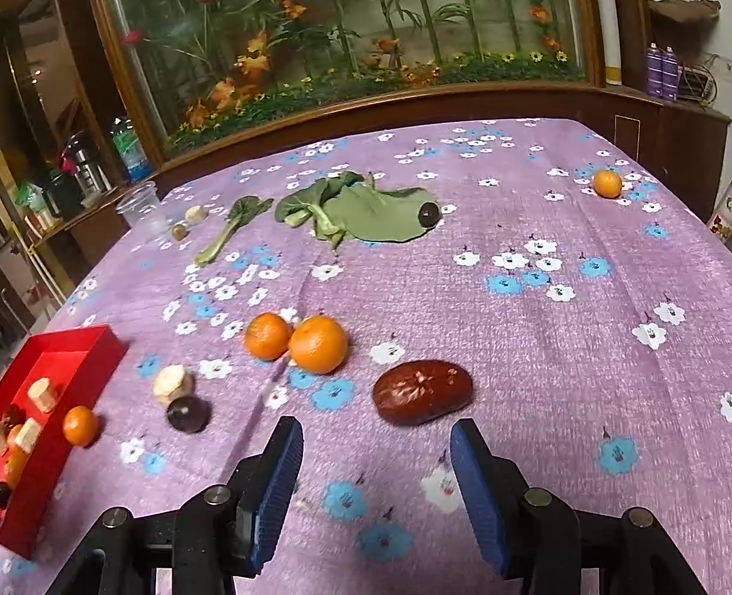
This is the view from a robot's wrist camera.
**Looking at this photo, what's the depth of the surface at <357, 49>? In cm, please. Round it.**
110 cm.

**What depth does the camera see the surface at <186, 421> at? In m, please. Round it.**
0.20 m.

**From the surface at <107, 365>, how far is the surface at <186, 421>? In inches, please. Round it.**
6 in.

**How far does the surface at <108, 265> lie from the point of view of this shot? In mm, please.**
504 mm.

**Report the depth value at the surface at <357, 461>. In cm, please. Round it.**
17 cm.

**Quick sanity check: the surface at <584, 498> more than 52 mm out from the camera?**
Yes.

